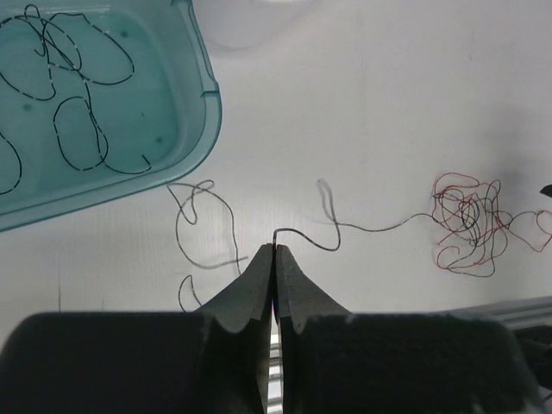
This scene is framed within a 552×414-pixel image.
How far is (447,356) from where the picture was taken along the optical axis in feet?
0.10

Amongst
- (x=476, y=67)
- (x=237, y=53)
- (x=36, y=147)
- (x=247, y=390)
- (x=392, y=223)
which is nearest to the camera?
(x=247, y=390)

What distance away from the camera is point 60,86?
37.0 centimetres

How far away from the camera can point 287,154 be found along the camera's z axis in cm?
44.7

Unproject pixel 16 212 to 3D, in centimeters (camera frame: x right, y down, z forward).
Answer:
(-21.1, -0.1, 28.6)

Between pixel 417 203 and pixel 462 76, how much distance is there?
0.782 feet

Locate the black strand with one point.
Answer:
(368, 230)

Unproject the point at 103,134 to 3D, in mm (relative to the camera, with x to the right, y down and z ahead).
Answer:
(-185, -89, 381)

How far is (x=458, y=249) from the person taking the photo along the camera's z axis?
0.53m

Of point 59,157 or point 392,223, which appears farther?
point 392,223

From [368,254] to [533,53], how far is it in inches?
20.14

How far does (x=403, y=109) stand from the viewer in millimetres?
506

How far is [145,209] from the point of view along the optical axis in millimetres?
392

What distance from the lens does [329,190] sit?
46.3cm

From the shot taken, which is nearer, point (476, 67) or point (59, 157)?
point (59, 157)

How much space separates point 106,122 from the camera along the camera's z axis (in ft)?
1.26

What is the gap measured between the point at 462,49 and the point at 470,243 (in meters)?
0.32

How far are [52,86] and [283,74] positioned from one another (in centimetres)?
27.1
